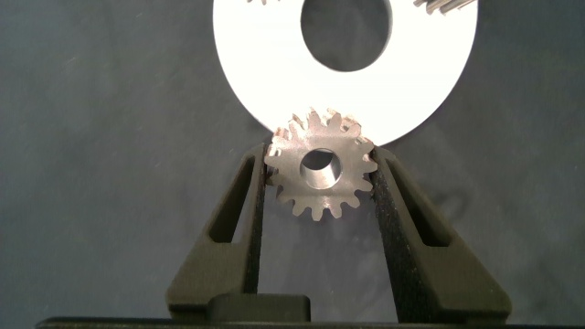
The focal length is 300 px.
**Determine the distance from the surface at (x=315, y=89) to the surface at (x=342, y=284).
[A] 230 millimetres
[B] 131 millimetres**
B

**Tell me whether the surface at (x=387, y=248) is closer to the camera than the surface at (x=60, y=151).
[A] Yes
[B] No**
A

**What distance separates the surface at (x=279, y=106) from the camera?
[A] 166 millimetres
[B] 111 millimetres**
A

